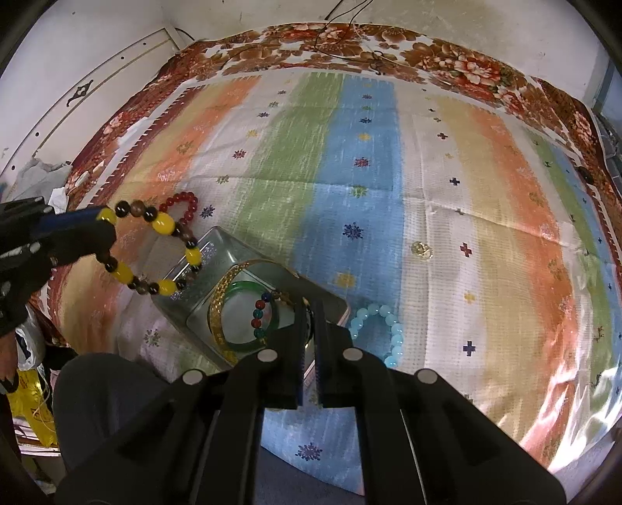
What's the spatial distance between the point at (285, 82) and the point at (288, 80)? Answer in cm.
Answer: 1.8cm.
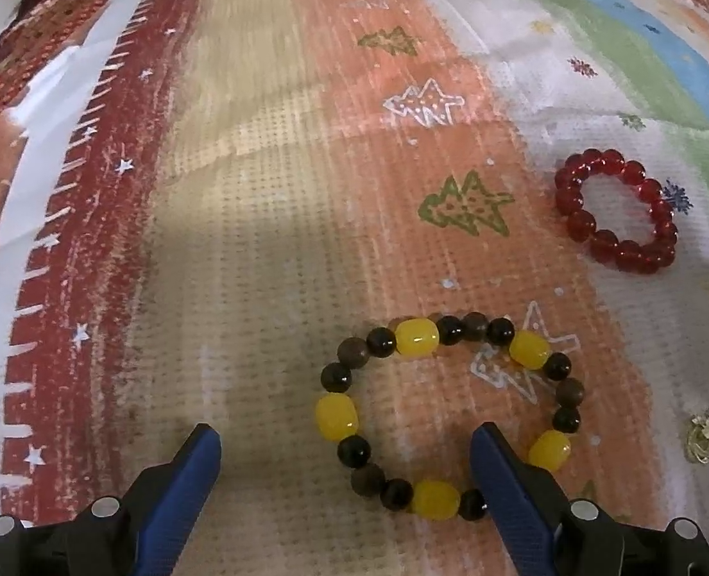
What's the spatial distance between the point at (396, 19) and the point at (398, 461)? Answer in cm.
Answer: 27.4cm.
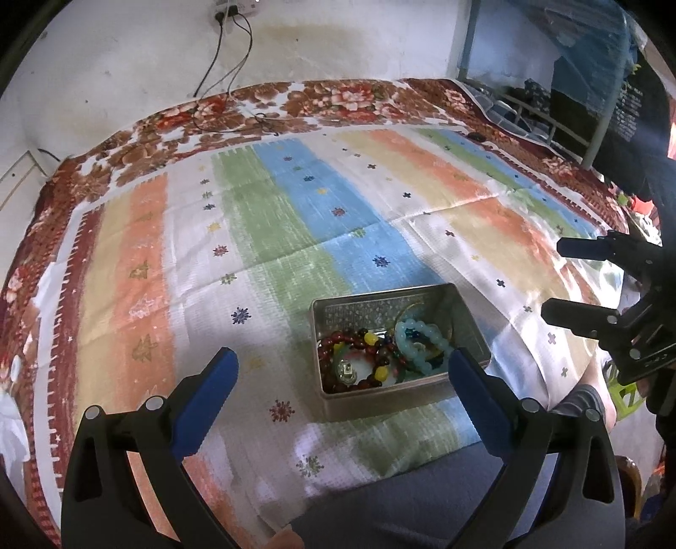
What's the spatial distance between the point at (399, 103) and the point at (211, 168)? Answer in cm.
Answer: 81.1cm.
